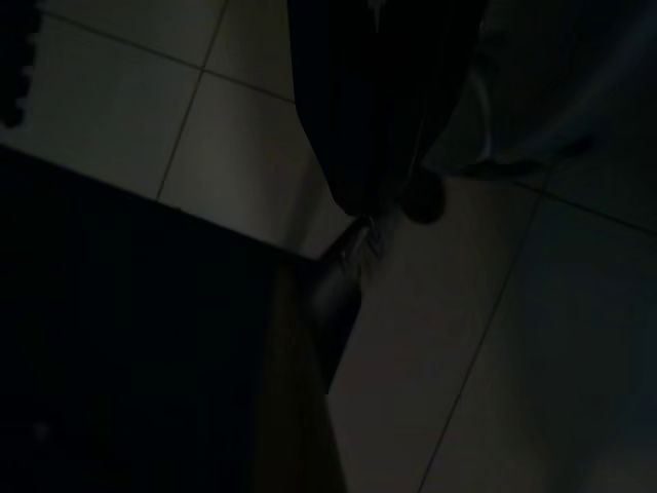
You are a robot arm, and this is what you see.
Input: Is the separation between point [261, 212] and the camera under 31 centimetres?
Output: no
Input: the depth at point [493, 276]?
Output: 66.8 centimetres
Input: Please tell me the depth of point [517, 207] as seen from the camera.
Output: 65.0 centimetres
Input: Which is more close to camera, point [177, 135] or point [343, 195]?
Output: point [343, 195]
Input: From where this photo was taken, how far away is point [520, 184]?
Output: 64.4 centimetres
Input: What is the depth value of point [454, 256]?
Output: 67.0 centimetres
